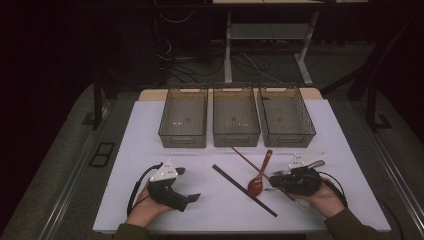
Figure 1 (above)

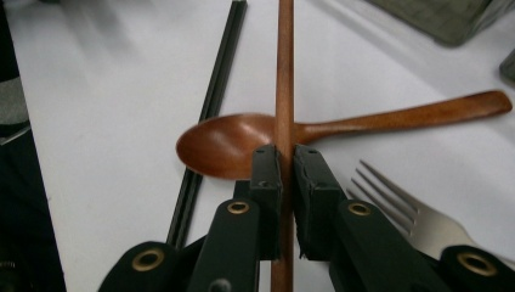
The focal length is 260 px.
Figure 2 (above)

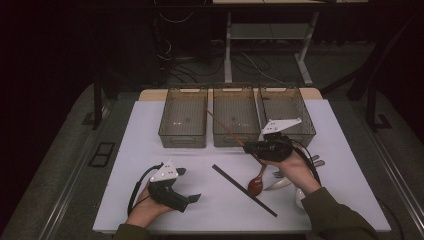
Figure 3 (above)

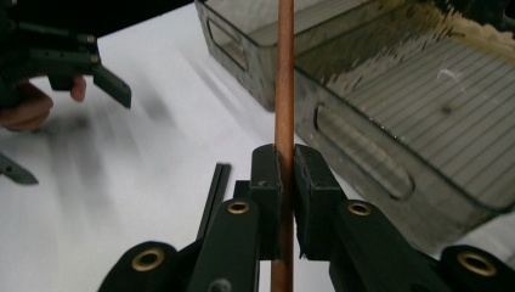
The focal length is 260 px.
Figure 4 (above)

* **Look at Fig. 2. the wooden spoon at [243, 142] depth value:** 14.7 cm
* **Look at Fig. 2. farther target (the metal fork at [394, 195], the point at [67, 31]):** The point at [67, 31]
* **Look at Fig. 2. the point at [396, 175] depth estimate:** 13.7 cm
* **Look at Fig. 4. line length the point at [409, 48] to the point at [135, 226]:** 32.9 cm
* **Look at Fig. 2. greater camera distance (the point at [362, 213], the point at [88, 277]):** The point at [88, 277]
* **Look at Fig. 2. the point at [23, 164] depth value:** 27.8 cm
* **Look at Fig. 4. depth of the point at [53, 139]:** 28.8 cm
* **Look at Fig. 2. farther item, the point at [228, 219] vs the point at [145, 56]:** The point at [145, 56]
